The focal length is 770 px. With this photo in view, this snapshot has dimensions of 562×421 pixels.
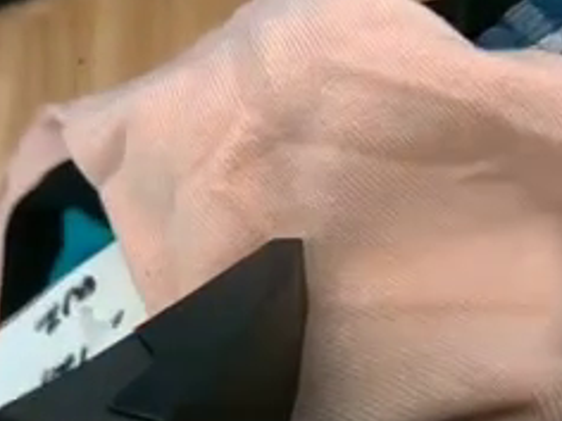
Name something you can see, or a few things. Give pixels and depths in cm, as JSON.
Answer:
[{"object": "cloth", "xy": [432, 407], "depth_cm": 10.5}]

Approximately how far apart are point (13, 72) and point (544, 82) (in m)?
0.342

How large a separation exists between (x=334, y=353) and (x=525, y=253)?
3.1 centimetres

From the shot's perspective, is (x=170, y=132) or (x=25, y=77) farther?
(x=25, y=77)

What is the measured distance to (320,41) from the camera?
11.6 cm

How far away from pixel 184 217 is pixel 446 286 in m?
0.042

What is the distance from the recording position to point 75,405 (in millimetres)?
66

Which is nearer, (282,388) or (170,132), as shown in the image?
(282,388)

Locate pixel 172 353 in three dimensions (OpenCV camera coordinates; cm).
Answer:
(-1.0, 1.3, 7.4)

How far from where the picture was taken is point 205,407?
0.069 m

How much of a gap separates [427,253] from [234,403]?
4.5 centimetres

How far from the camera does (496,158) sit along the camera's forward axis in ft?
0.355

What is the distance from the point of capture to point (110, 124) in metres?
0.141

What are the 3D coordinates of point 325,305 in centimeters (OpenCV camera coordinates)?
(0.7, 1.4, 11.3)

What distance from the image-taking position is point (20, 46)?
40.7 cm

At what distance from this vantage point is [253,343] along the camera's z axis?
0.082 m

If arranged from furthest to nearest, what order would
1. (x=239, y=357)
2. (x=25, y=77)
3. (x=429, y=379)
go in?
(x=25, y=77), (x=429, y=379), (x=239, y=357)

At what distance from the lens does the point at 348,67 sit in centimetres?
11.2
